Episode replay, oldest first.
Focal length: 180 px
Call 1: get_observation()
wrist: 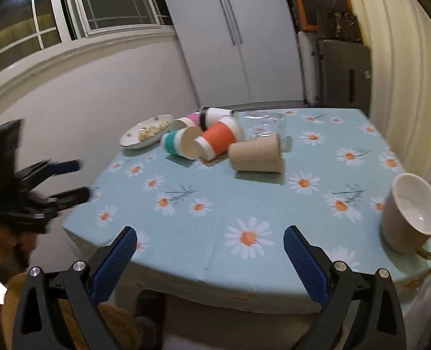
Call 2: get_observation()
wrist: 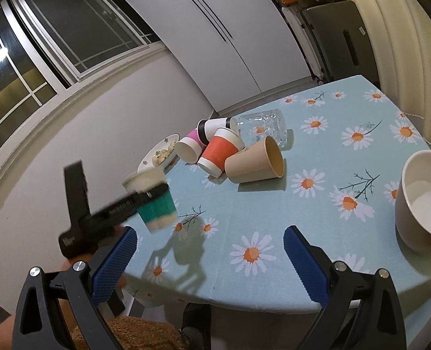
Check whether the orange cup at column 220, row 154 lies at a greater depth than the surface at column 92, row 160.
no
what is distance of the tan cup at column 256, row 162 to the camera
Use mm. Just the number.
270
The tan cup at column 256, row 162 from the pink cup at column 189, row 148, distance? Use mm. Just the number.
230
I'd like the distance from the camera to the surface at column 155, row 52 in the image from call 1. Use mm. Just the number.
1069
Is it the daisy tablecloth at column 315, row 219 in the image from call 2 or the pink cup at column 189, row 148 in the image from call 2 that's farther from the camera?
pink cup
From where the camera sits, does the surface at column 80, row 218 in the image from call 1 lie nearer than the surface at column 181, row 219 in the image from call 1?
no
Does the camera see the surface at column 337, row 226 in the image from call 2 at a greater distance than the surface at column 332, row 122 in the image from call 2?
no
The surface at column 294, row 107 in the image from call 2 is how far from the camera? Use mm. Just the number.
402
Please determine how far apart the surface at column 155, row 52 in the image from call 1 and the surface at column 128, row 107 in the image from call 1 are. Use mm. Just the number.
556
